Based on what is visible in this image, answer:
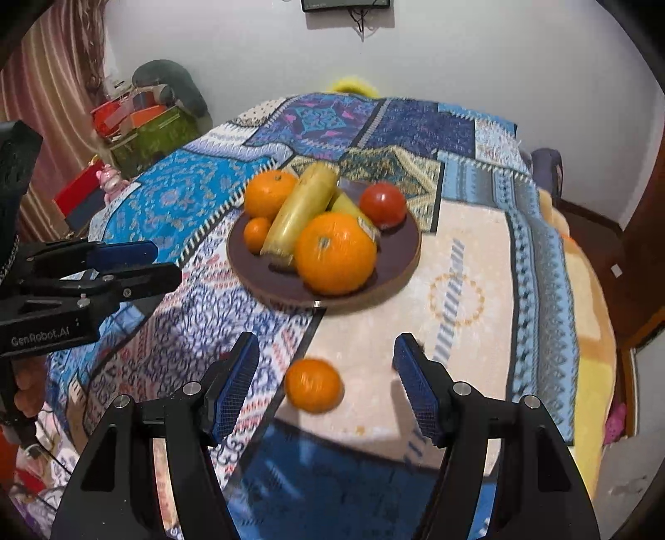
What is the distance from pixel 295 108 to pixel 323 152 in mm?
168

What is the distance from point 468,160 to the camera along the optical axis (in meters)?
0.35

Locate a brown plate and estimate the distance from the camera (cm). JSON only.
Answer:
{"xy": [249, 283], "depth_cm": 20.5}

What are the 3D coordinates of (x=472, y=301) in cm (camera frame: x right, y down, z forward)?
(13.0, 2.3, 20.0)

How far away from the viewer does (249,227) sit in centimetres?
23.6

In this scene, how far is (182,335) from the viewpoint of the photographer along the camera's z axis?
0.664 ft

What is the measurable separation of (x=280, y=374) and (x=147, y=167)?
5.040ft

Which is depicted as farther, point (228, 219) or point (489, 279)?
point (228, 219)

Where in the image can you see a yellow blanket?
[594,332]

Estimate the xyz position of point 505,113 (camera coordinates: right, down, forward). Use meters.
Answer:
(0.903, -0.808, 0.852)

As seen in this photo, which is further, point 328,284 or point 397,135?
point 397,135

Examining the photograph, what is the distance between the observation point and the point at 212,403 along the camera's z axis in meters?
0.07

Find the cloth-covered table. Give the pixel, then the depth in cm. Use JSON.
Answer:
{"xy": [540, 270], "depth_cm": 20.6}

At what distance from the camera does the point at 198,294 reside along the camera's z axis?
0.23 metres

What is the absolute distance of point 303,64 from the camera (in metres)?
0.96

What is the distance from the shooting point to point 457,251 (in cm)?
23.6

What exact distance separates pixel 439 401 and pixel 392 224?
20.3 cm

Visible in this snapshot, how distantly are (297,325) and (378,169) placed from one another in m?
0.26

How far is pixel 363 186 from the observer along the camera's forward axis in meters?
0.30

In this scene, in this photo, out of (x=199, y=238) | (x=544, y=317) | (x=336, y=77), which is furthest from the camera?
(x=336, y=77)
